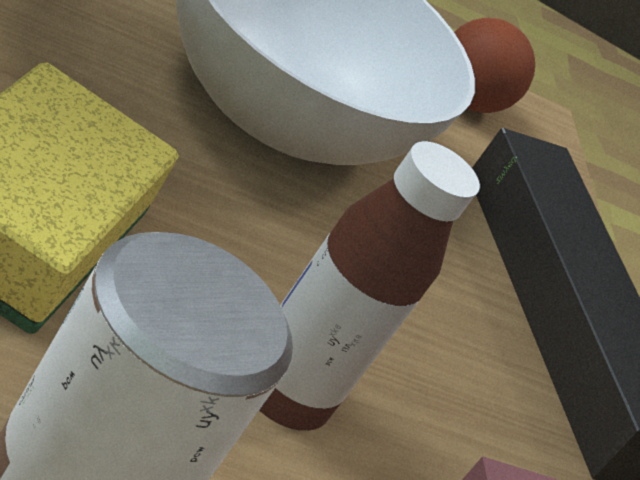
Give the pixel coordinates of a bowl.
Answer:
(337, 59)

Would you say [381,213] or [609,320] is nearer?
[381,213]

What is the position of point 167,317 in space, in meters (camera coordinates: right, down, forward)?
(-0.045, 0.023, 0.440)

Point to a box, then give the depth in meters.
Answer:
[569, 293], 0.744 meters

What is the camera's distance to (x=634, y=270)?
257.0 cm

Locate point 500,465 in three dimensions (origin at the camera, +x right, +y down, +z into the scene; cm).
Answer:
(6.7, 8.3, 55.4)

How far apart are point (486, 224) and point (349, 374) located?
0.238 metres

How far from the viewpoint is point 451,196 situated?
0.556 m

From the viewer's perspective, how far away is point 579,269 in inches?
29.79

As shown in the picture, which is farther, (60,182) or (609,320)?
(609,320)

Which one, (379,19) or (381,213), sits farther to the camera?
(379,19)

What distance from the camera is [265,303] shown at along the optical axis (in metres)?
0.468

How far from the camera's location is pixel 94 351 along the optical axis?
43.8 cm

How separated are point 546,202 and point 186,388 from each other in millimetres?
399

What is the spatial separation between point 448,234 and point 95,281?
178 millimetres

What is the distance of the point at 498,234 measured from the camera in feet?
2.652

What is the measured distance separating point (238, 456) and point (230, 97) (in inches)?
7.93

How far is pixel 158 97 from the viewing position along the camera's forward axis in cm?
75.1

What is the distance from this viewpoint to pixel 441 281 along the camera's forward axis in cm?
75.7
